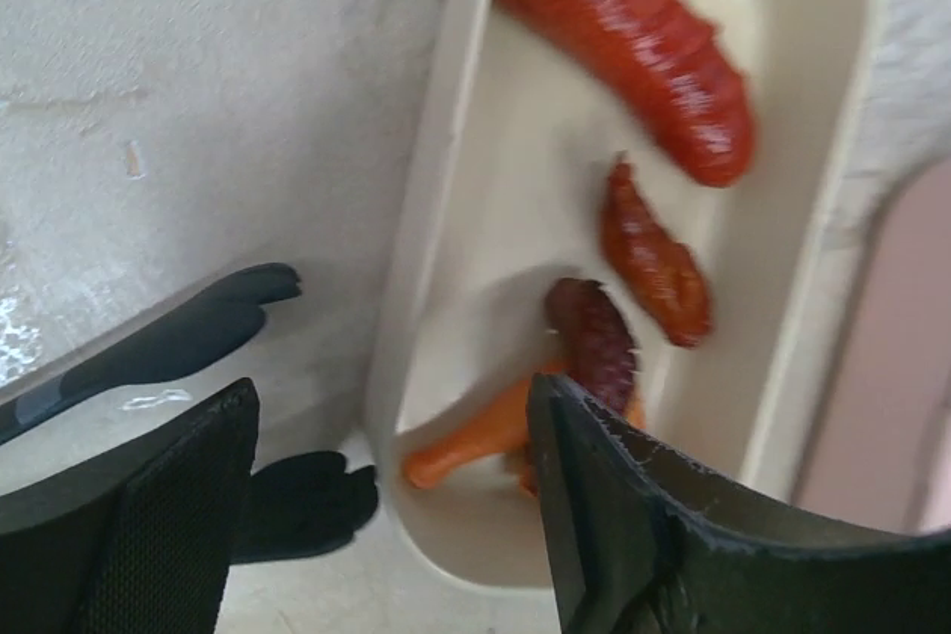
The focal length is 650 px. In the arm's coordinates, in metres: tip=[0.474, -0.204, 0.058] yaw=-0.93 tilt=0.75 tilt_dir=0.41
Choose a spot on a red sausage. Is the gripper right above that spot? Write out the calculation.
Red sausage: pixel (625, 36)
Spot straight below the gripper: (392, 364)
Offset right in the image ~ 0.056 m
Offset up in the image ~ 0.082 m
Image right, in the arm's axes = (cos(yaw), sin(yaw)) = (cos(-0.93), sin(-0.93)) = (0.598, -0.802)
Image up, in the arm's axes = (-sin(yaw), cos(yaw)) = (0.802, 0.598)
Move = offset right * image right + offset up * image up = 0.056 * (0.598, -0.802) + 0.082 * (0.802, 0.598) = (0.099, 0.004) m
Target = tip + move = (0.474, -0.204) + (0.099, 0.004) = (0.573, -0.200) m
Length of the move = sqrt(0.099**2 + 0.004**2) = 0.099 m
Lined up (within 0.02 m)? 0.099 >= 0.02, so no
